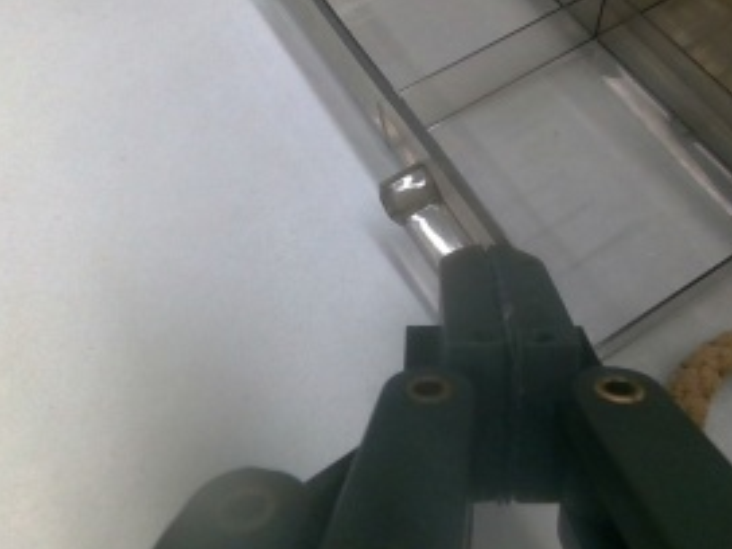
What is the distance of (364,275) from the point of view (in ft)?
0.44

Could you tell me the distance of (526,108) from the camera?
0.483ft

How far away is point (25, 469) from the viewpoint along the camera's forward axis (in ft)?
0.42

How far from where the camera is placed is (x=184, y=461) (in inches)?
4.91

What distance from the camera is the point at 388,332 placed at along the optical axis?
129 mm

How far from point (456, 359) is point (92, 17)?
0.17m

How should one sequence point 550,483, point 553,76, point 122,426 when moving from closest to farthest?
1. point 550,483
2. point 122,426
3. point 553,76

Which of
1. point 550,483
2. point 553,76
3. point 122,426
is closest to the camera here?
point 550,483

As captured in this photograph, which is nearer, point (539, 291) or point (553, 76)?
point (539, 291)

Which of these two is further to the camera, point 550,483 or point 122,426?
point 122,426

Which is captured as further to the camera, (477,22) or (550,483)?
(477,22)

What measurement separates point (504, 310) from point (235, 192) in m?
0.09

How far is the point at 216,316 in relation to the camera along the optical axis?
0.450 ft

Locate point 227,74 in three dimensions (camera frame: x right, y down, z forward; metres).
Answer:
(-0.038, -0.056, 0.167)

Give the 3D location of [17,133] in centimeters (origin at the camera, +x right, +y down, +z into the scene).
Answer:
(-9.4, -3.9, 17.0)

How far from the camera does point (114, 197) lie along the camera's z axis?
155mm

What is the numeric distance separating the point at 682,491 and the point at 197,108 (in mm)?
150

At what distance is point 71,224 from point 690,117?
0.517ft

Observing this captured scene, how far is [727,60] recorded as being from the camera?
14.2cm

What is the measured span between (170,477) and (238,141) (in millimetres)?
83

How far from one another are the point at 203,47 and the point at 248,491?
14.8 cm

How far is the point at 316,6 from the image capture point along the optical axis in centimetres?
16.3

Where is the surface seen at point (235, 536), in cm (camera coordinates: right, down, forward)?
(-1.1, 2.3, 5.4)
